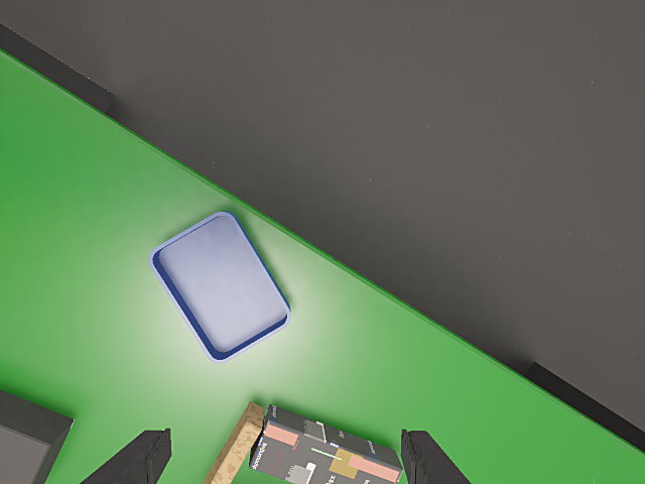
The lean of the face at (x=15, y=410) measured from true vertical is 0°.
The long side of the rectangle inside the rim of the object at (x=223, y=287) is 6.8 centimeters.
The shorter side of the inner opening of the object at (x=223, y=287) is 4.6 centimeters.
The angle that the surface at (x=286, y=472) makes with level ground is 0°.
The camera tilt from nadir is 7°.
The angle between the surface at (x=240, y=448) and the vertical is 89°.
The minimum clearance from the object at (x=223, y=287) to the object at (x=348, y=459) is 3.7 centimeters.
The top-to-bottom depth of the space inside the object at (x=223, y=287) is 1.3 centimeters.
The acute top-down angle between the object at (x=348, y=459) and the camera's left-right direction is 23°.
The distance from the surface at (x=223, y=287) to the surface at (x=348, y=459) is 11.6 centimeters.
